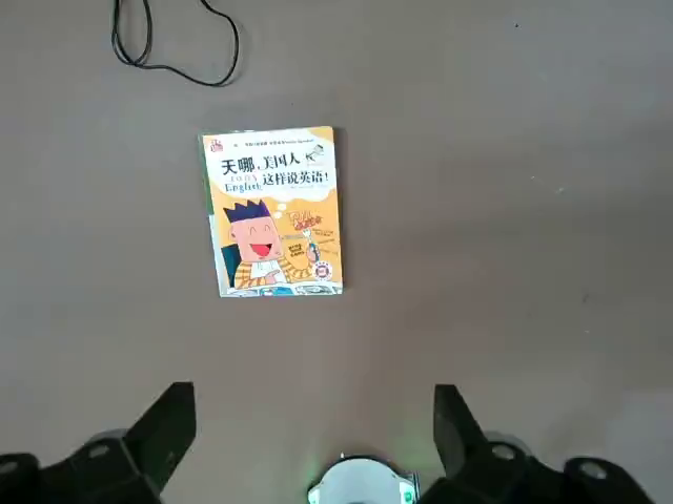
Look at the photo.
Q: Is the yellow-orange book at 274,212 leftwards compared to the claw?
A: Yes
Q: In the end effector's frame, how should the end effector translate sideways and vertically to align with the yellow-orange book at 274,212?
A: 8.9 cm left; 6.0 cm up
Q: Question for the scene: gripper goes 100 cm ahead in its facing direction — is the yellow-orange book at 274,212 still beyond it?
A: No
